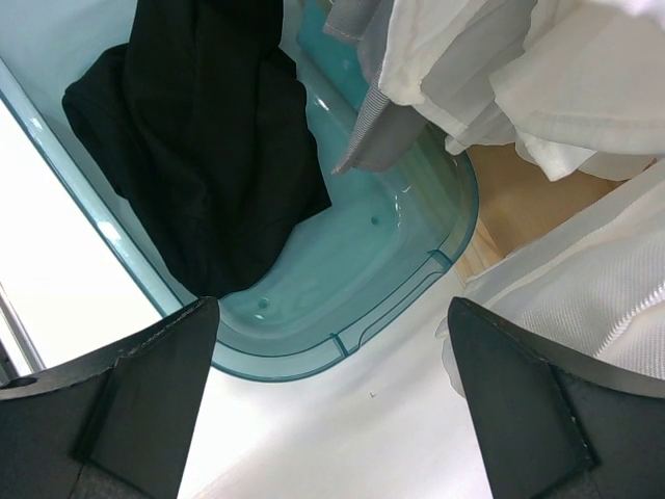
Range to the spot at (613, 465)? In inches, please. The depth is 2.5 in.
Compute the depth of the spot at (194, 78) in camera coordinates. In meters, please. 0.308 m.
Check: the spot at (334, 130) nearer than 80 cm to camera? Yes
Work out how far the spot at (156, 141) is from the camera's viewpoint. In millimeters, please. Its depth is about 297 mm.
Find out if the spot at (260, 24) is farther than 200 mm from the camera Yes
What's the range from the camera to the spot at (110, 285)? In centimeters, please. Looks like 32.1 cm.
